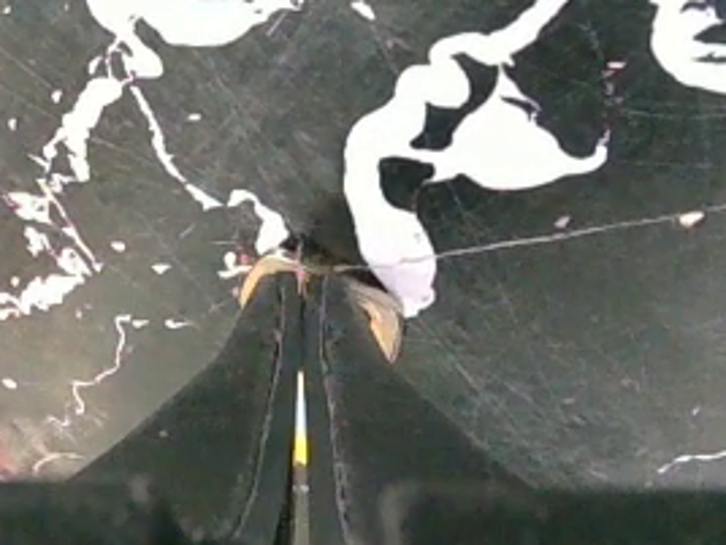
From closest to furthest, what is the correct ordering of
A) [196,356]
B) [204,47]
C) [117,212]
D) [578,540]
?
[578,540] → [204,47] → [117,212] → [196,356]

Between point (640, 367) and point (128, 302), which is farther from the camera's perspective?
point (128, 302)

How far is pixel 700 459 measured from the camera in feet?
0.496

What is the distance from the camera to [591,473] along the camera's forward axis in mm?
164

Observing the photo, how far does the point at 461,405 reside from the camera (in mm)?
166

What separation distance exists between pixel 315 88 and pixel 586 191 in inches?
1.39

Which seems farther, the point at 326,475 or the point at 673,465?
the point at 673,465

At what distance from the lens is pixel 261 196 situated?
0.151 metres

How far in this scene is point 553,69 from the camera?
115 mm

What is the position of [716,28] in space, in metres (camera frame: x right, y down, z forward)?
(0.035, -0.024, 0.103)

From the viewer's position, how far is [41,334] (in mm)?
211

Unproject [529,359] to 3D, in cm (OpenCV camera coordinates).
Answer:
(2.3, 1.2, 15.2)

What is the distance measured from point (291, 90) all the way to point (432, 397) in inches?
2.27

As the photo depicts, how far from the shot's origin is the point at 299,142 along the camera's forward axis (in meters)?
0.140

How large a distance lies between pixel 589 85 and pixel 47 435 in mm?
172

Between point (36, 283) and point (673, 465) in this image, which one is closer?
point (673, 465)

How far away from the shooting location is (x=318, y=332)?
0.392 feet

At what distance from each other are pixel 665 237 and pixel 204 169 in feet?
0.213

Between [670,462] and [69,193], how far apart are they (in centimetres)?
10.1

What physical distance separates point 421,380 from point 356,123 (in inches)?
1.95

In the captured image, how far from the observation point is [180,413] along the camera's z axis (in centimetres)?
9.5

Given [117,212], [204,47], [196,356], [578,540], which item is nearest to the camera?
[578,540]

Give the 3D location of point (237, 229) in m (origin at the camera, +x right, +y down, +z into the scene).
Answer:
(-0.019, -0.007, 0.159)
